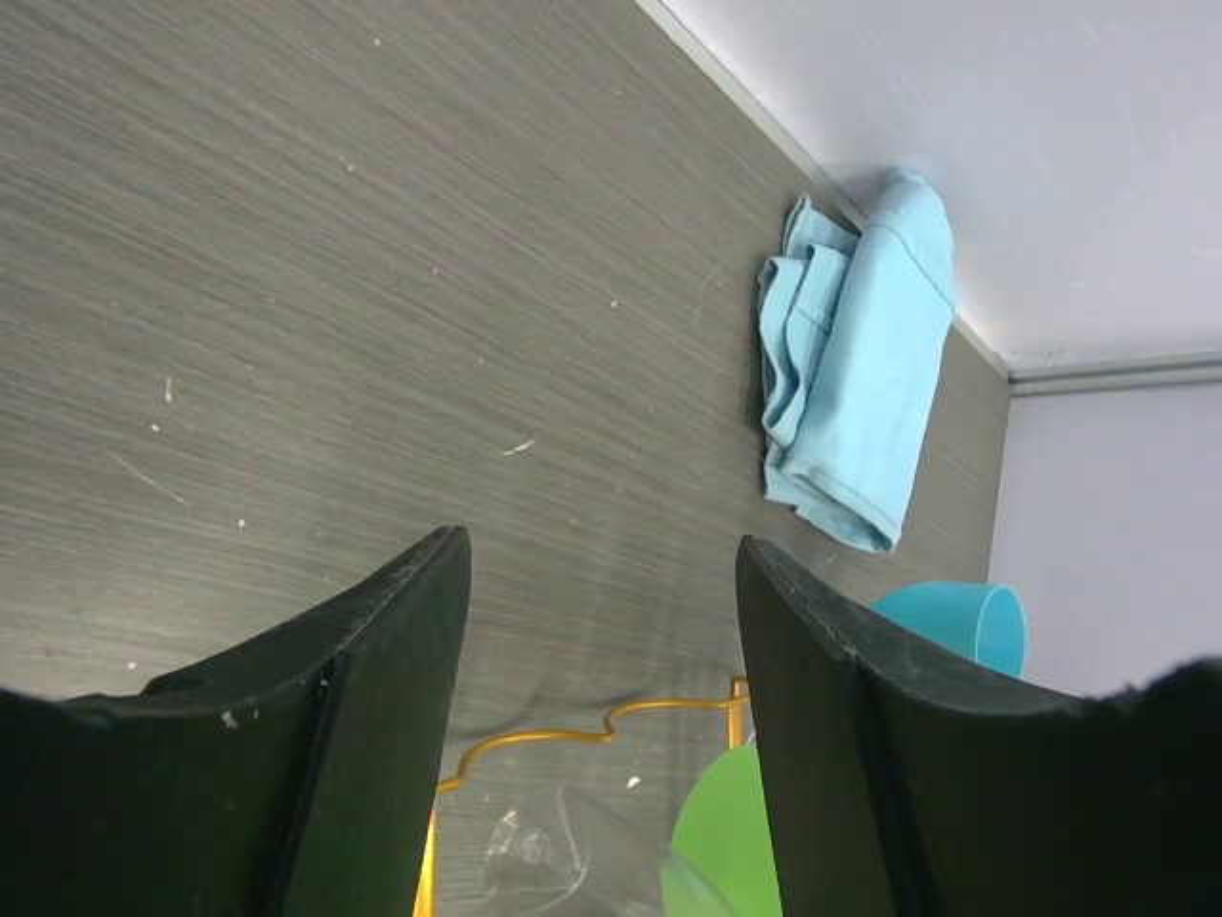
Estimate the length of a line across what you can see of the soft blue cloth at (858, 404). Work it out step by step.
Actual span ~ 26.6 cm
Edges: (858, 239), (858, 547)
Span in the image = 547 - 239 = 308 px
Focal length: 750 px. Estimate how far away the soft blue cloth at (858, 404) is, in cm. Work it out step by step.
Depth = focal length * actual span / span in the image = 750 * 26.6 / 308 = 64.8 cm
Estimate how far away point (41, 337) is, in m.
0.296
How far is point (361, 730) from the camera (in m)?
0.085
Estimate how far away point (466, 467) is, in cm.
42.4
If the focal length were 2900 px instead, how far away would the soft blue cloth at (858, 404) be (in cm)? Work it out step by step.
Depth = focal length * actual span / span in the image = 2900 * 26.6 / 308 = 250.5 cm
